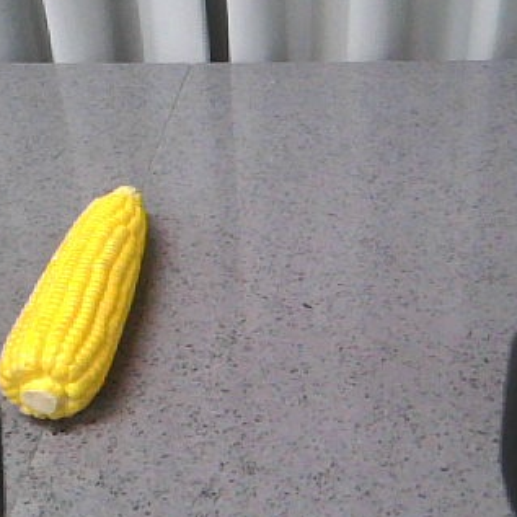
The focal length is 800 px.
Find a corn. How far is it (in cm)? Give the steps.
Location: (59, 349)
Edge pixels: (38, 283), (125, 320)
Span in pixels = sqrt((125 - 38)^2 + (320 - 283)^2) = 95 px
True span: about 4.8 cm
Distance from the camera = focal length * true span / span in pixels = 800 * 4.8 / 95 = 40.4 cm
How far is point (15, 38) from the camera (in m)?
0.796
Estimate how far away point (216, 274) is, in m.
0.482
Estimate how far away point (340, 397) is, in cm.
39.5
